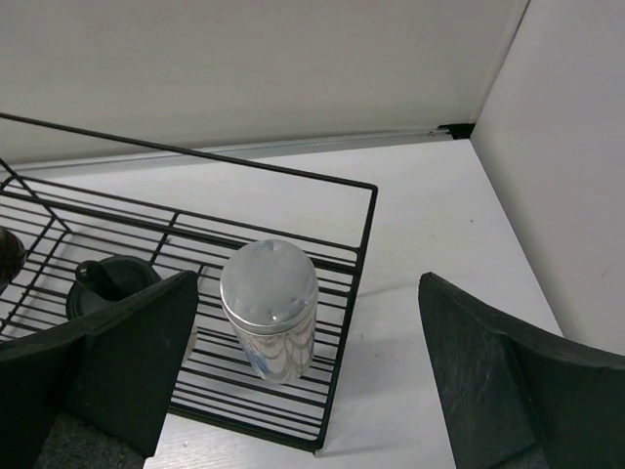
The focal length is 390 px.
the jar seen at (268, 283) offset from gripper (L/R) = left: 2.5 centimetres
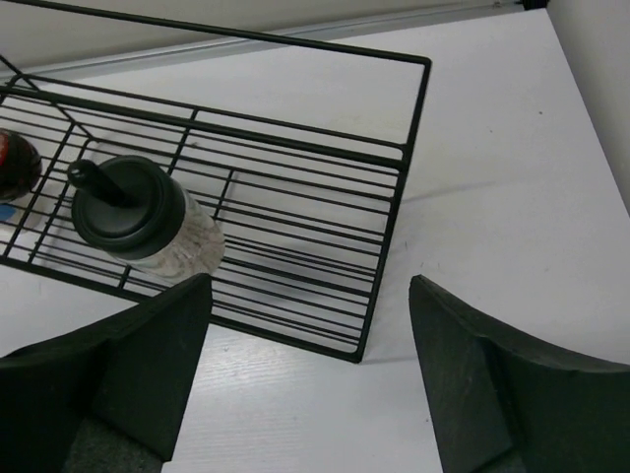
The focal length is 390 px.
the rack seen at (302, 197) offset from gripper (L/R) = left: 2.3 centimetres
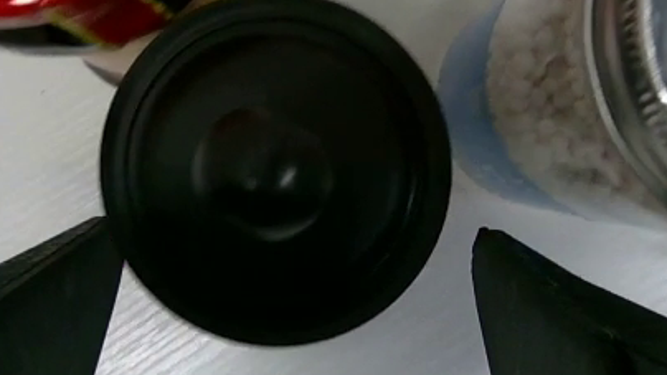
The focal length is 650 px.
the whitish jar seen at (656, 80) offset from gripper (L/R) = right: 4.5 centimetres
